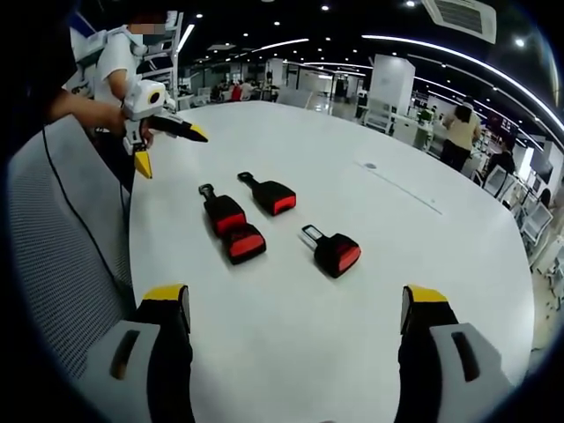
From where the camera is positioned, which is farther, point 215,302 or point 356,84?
point 356,84

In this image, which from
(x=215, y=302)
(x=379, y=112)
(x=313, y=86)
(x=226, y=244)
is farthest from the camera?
(x=313, y=86)

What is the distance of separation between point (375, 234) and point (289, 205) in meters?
0.161

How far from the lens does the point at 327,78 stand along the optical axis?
18.473 ft

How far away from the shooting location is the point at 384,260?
25.8 cm

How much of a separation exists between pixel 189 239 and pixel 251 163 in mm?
290

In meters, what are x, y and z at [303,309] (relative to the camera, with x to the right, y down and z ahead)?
(0.017, 0.114, 0.192)

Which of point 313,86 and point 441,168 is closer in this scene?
point 441,168

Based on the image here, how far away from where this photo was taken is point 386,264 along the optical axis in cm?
25.1

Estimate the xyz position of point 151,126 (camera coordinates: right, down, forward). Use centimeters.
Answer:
(-27.2, -16.5, 26.8)

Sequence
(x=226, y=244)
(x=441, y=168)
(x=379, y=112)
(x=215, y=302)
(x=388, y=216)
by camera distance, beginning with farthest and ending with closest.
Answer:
(x=379, y=112) → (x=441, y=168) → (x=388, y=216) → (x=226, y=244) → (x=215, y=302)

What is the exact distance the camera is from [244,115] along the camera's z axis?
1.005 m

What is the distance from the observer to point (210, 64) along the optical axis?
5.038 metres

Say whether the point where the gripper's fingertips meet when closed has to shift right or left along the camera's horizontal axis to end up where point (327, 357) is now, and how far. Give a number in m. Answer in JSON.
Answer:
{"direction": "right", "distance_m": 0.036}

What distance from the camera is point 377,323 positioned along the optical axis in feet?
0.574

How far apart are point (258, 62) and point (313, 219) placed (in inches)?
314.38

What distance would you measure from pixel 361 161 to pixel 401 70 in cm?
493.9

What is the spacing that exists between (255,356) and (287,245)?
0.534ft

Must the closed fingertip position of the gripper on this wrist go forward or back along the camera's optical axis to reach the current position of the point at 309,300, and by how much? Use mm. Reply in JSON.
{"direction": "forward", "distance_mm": 76}

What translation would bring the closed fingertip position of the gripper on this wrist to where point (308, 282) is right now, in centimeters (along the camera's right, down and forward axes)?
(2.1, 3.0, 9.8)

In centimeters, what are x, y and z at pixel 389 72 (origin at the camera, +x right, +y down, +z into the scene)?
(259.9, -356.1, 334.1)

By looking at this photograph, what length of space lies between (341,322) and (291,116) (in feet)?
3.712

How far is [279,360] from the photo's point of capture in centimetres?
14.1

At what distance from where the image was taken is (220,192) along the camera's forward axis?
0.369 meters

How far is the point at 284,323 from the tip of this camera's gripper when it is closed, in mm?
81

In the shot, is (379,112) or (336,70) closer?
(379,112)

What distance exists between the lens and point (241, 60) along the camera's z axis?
5413 millimetres
